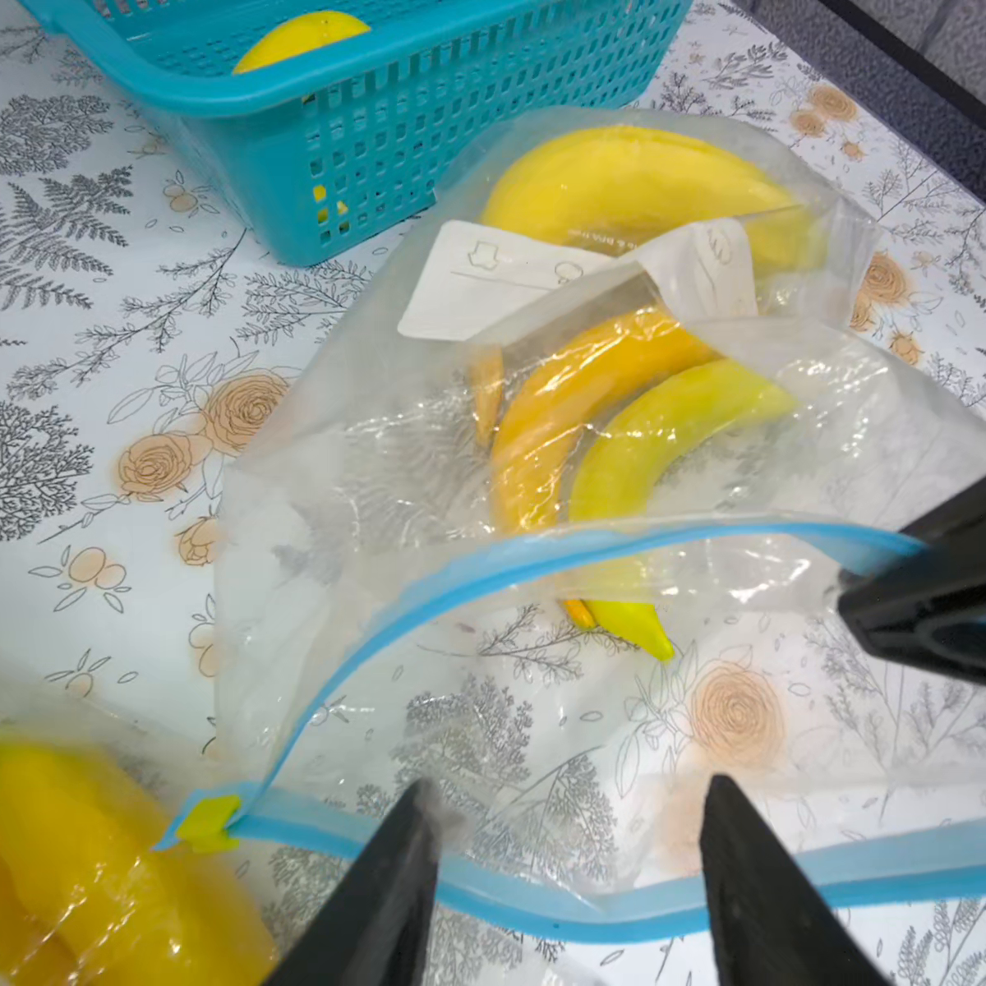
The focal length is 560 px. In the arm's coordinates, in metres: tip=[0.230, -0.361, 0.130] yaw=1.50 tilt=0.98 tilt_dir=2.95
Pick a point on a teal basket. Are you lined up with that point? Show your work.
Teal basket: at (321, 138)
Spot straight below the gripper: (507, 808)
Gap right in the image ≈ -0.090 m
Gap up in the image ≈ 0.217 m
Image right, in the arm's axes = (cos(yaw), sin(yaw)) = (cos(1.50), sin(1.50)) = (0.071, 0.997)
Image up, in the arm's axes = (-sin(yaw), cos(yaw)) = (-0.997, 0.071)
Move = gap right * image right + gap up * image up = -0.090 * (0.071, 0.997) + 0.217 * (-0.997, 0.071) = (-0.223, -0.074) m
Target = tip + move = (0.230, -0.361) + (-0.223, -0.074) = (0.007, -0.435) m
Distance to move = sqrt((-0.223)^2 + (-0.074)^2) = 0.235 m
Lined up (within 0.02 m)? 0.235 >= 0.02, so no
